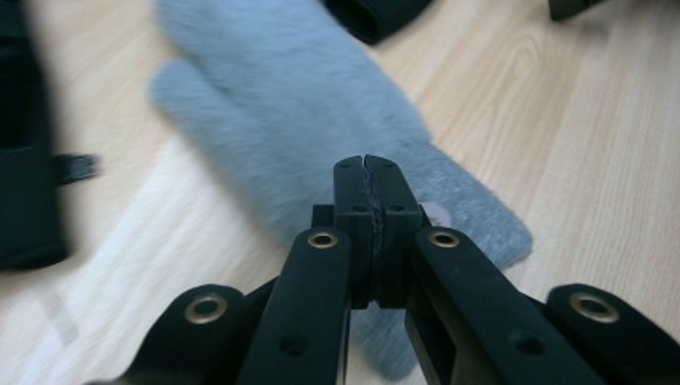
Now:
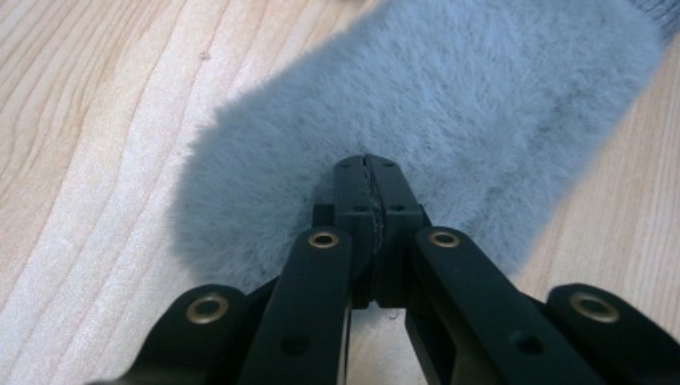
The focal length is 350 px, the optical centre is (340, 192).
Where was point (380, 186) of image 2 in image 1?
on the gripper
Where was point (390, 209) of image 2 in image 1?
on the gripper
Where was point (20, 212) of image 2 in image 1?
[129, 166]
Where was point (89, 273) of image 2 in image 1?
[170, 212]
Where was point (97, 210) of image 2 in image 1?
[181, 171]
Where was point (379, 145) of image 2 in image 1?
[387, 150]
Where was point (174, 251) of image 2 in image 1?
[232, 204]
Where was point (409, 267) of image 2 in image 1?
on the gripper
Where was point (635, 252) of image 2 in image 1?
[582, 247]
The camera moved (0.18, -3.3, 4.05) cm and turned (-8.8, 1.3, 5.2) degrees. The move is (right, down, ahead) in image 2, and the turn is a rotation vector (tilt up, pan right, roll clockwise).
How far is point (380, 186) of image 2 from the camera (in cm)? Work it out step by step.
Same point in image 1: it moves with the camera, so can't triangulate
Estimated depth ≈ 9.5 cm
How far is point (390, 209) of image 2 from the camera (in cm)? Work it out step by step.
Same point in image 1: it moves with the camera, so can't triangulate
Estimated depth ≈ 8.5 cm
